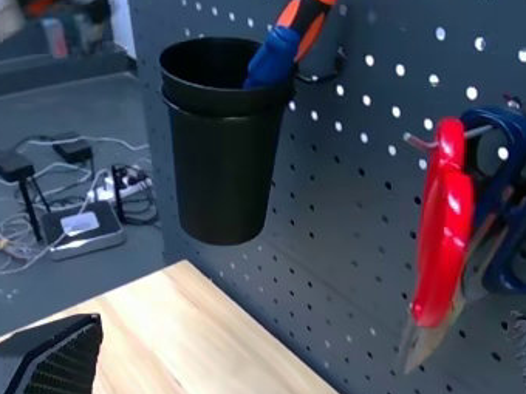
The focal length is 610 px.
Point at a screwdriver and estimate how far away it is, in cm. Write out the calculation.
Pixel: (300, 22)
Endpoints: (276, 25), (310, 46)
Size in pixels = sqrt((310 - 276)**2 + (46 - 25)**2) = 40 px
Actual size ~ 2.3 cm
Distance from the camera = focal length * actual size / size in pixels = 610 * 2.3 / 40 = 35.1 cm
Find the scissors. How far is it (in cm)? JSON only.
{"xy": [514, 198], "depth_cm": 25.8}
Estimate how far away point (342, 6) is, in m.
0.332
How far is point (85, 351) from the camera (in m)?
0.098
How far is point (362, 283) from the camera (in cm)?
42.0
